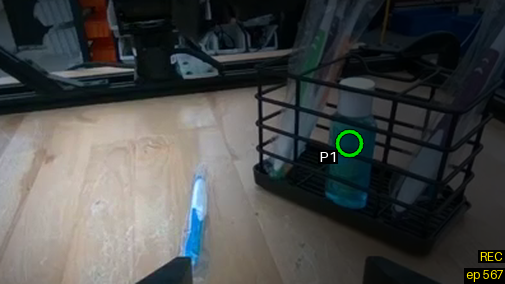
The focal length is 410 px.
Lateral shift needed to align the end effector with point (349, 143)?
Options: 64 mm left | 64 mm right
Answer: 64 mm right
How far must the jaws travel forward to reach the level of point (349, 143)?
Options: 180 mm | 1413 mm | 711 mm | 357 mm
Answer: 180 mm
